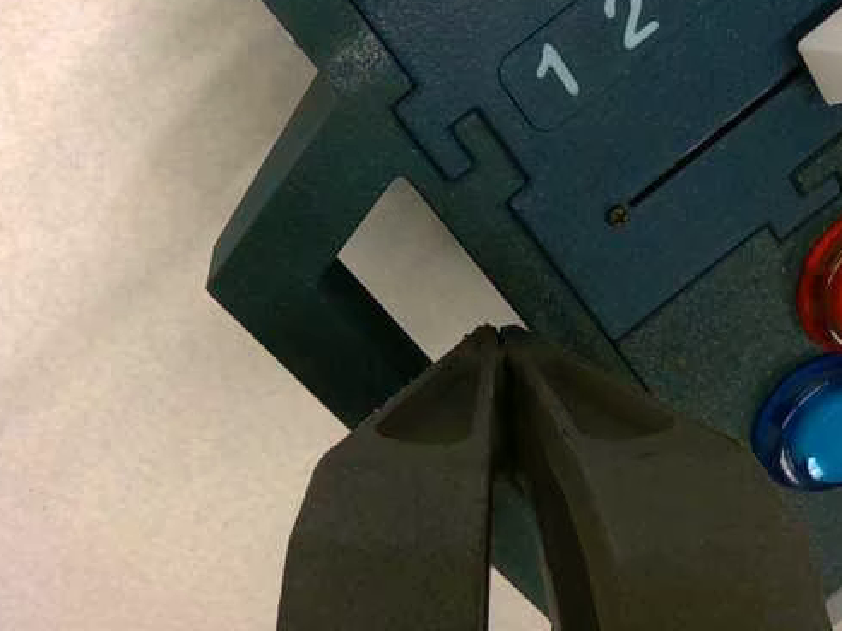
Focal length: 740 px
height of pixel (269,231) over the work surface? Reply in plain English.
Its height is 88 mm.
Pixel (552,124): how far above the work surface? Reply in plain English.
Its height is 89 mm.
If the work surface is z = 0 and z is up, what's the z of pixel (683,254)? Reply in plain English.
Its height is 88 mm.
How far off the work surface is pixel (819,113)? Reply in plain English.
Its height is 88 mm.
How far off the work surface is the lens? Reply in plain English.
It's 207 mm up.
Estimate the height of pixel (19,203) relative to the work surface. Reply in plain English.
Its height is 0 mm.
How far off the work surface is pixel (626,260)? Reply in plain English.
It's 88 mm up.
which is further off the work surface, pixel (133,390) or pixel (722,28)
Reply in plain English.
Pixel (722,28) is higher.
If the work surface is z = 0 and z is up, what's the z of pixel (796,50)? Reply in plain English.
It's 88 mm up.
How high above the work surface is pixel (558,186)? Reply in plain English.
It's 88 mm up.
